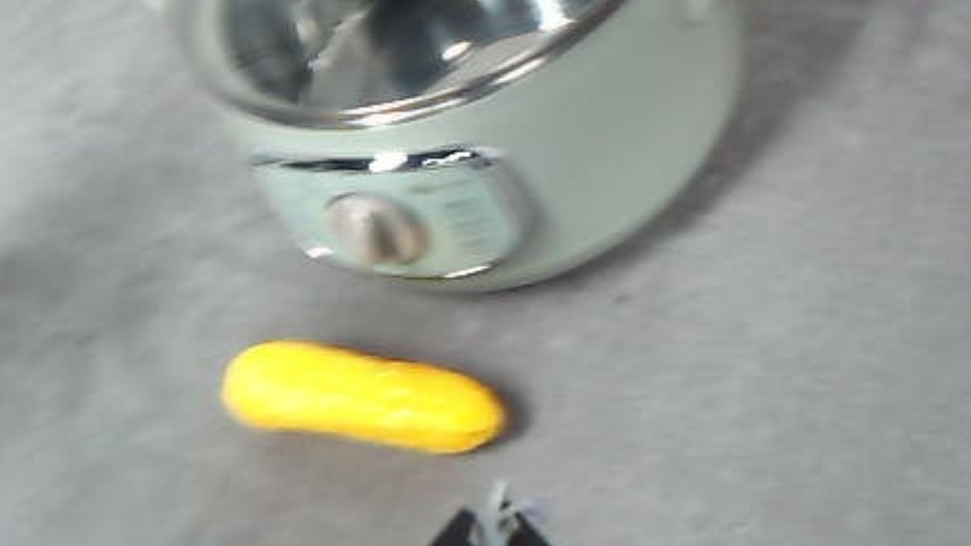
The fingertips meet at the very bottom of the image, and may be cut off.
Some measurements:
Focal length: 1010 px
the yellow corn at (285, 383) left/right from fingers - left: 9.4 centimeters
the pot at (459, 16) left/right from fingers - left: 1.9 centimeters
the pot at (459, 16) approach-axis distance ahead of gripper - 42.6 centimeters
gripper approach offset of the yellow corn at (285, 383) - 29.3 centimeters
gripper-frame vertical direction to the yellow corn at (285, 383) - down
